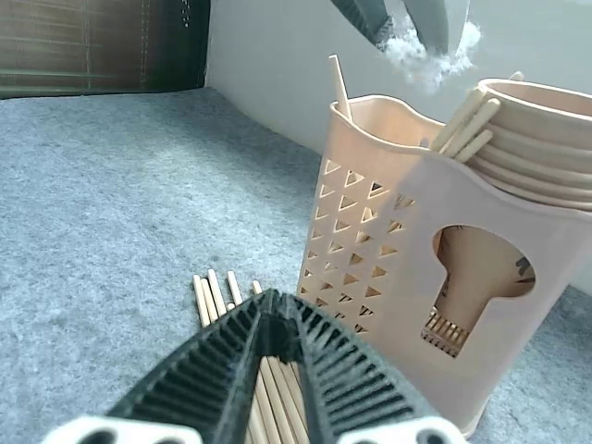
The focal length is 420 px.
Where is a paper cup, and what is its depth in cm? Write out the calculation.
Location: (487, 268)
Edge pixels: (444, 229), (491, 298)
Size in the image = sqrt((491 - 444)**2 + (298 - 229)**2) = 83 px
True size ~ 4.1 cm
Depth = focal length * true size / size in the image = 420 * 4.1 / 83 = 20.7 cm
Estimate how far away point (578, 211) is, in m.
0.17
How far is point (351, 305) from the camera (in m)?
0.26
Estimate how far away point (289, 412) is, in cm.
23.7
